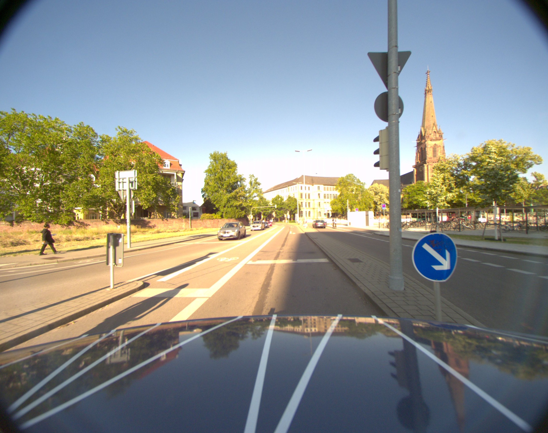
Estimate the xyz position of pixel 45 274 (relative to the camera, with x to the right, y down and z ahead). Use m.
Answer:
(-8.56, 2.09, 7.18)

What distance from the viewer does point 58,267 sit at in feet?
27.9

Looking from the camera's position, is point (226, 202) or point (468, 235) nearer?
point (468, 235)

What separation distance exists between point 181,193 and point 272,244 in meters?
47.0

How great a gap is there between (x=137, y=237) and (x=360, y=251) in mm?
20722

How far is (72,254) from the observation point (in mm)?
11141

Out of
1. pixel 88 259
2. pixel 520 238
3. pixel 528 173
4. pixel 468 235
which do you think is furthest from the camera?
pixel 528 173

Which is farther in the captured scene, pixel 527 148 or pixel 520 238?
pixel 527 148

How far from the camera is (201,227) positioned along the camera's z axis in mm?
37064

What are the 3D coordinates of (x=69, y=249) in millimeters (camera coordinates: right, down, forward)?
(-13286, 1961, 12421)

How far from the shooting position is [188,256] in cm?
1004

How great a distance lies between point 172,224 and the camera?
3944cm

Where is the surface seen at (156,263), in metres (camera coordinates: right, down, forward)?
(-5.27, 1.99, 8.57)

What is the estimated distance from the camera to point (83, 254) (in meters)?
11.0

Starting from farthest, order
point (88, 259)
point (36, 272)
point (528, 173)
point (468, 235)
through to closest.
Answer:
point (528, 173) → point (468, 235) → point (88, 259) → point (36, 272)

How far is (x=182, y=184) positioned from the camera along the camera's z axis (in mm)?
52347

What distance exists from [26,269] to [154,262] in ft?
15.9

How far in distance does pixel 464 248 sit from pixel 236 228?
594 inches

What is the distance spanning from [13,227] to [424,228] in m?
61.4

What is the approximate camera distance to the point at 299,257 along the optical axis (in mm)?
8340

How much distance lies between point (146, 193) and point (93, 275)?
104ft

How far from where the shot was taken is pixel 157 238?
18.6 m

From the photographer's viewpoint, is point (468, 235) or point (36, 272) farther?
point (468, 235)
